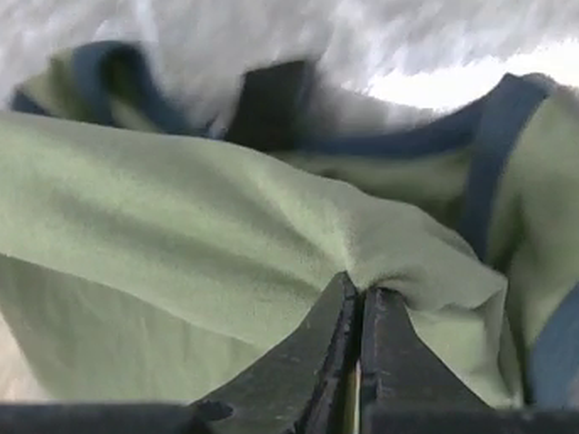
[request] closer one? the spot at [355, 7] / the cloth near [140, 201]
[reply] cloth near [140, 201]
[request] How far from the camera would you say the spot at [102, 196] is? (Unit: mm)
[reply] 213
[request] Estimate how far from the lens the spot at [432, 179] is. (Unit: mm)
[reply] 236
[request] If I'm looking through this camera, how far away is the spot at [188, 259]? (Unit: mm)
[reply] 196
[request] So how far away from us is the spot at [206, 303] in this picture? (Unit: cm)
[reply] 19.5
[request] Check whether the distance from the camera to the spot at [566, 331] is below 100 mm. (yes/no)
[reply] No.
